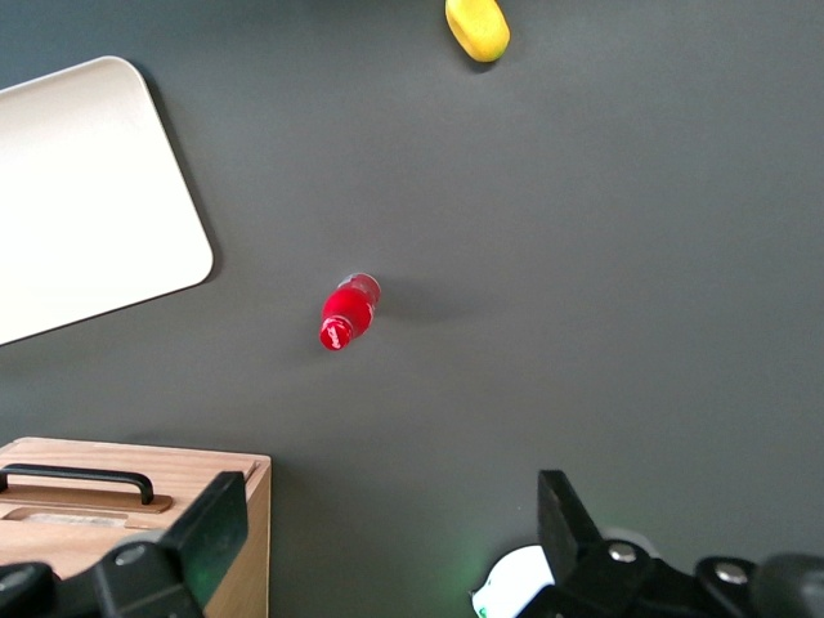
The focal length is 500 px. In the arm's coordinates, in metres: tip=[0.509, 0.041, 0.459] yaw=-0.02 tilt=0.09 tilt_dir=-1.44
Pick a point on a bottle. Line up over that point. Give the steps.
Bottle: at (348, 314)
Where the gripper would land: (405, 270)
Gap right in the picture ≈ -0.053 m
Gap up in the picture ≈ -0.020 m
Picture right, in the arm's axes = (cos(yaw), sin(yaw)) = (cos(-0.02), sin(-0.02)) = (1.000, -0.020)
Picture up, in the arm's axes = (-sin(yaw), cos(yaw)) = (0.020, 1.000)
Move = gap right × picture right + gap up × picture up = -0.053 × (1.000, -0.020) + (-0.020) × (0.020, 1.000) = (-0.053, -0.019) m
Target = tip + move = (0.509, 0.041) + (-0.053, -0.019) = (0.456, 0.022) m
Distance to move = √((-0.053)² + (-0.019)²) = 0.056 m
Lined up before moving (within 0.02 m)? 0.056 ≥ 0.02, so no
